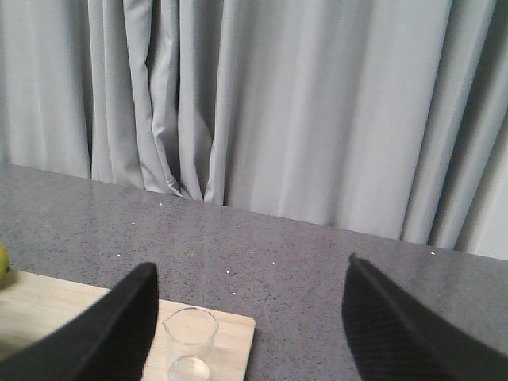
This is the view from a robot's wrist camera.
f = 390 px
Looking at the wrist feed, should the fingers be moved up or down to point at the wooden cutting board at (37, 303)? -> Down.
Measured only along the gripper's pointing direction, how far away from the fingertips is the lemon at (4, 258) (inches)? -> About 11.7 inches.
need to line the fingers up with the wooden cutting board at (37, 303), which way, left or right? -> Left.
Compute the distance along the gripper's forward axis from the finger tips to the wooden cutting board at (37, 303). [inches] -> About 10.6 inches.
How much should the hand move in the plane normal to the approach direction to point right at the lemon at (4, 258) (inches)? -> Left 11.3 inches; down 6.7 inches.
